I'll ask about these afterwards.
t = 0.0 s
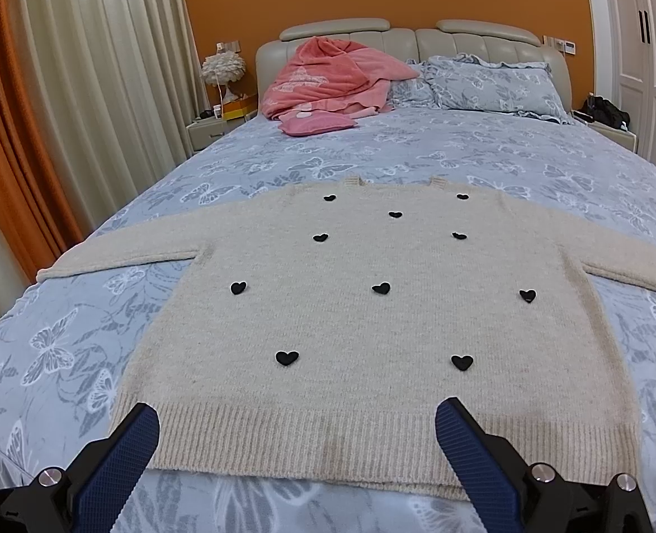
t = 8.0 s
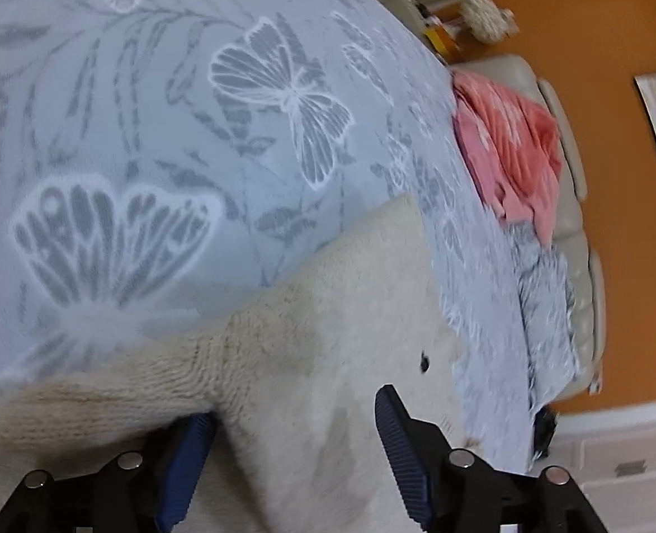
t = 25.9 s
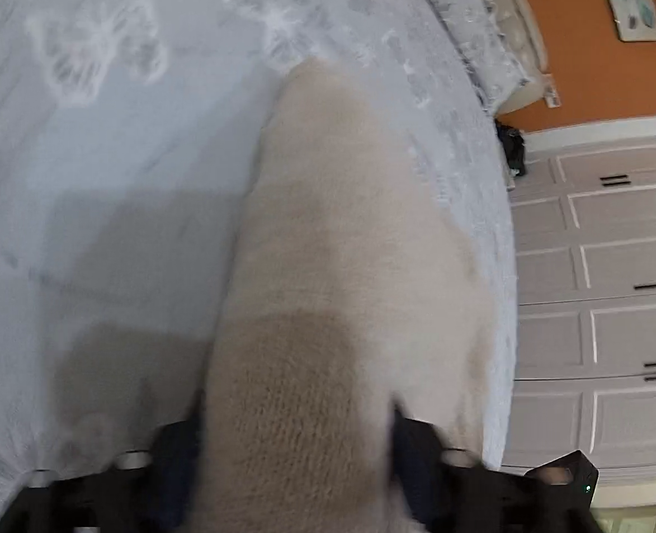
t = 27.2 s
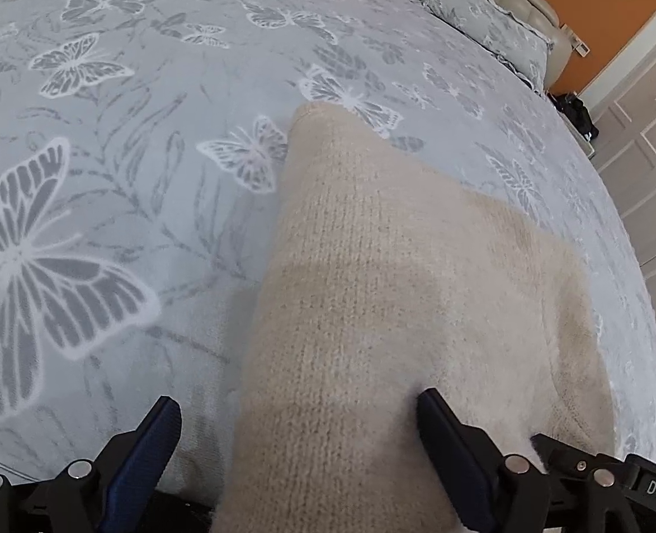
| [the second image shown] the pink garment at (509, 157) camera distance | 41.7 in |
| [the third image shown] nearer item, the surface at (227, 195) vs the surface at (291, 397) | The surface at (291, 397) |
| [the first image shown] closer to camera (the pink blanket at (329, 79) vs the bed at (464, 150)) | The bed |
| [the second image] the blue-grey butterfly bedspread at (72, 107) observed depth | 3.6 in |
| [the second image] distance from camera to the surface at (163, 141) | 4.9 in |
